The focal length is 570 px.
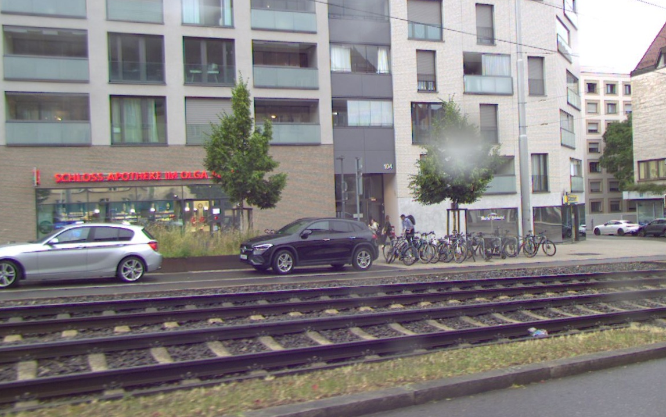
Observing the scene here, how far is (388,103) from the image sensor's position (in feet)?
105

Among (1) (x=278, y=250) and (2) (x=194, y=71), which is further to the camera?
(2) (x=194, y=71)

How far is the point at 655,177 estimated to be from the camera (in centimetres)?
5302

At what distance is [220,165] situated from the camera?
71.6 feet

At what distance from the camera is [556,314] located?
29.9 ft

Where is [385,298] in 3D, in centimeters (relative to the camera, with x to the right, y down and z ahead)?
(95, 155, 1020)

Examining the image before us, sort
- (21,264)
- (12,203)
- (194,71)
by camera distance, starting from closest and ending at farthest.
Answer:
(21,264), (12,203), (194,71)

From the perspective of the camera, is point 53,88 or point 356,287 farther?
point 53,88

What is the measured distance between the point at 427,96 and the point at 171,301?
25068 mm

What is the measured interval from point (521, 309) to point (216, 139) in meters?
14.8

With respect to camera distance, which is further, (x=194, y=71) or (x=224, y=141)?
(x=194, y=71)

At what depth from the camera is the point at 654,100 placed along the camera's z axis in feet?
173

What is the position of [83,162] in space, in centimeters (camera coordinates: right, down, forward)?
(-1161, -205, 2710)

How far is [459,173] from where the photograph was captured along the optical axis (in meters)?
23.8

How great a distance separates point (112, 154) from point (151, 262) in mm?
14347

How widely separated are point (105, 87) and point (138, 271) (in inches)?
616

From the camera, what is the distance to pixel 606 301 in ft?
33.2

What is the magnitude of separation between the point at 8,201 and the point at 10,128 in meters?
3.13

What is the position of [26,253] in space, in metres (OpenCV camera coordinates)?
(-7.01, 0.99, 13.42)

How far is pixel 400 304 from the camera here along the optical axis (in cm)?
977

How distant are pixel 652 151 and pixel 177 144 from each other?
4560cm

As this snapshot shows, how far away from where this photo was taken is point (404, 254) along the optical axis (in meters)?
20.4

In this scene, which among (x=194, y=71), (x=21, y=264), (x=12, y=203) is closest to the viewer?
(x=21, y=264)
